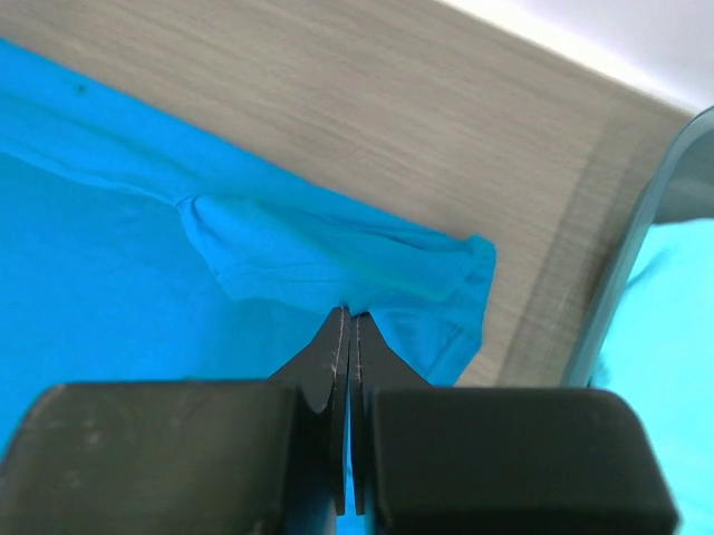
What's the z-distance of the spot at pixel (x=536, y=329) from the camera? 34.8 centimetres
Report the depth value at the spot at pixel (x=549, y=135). 37.1 centimetres
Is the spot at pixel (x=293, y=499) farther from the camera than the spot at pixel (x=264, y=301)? no
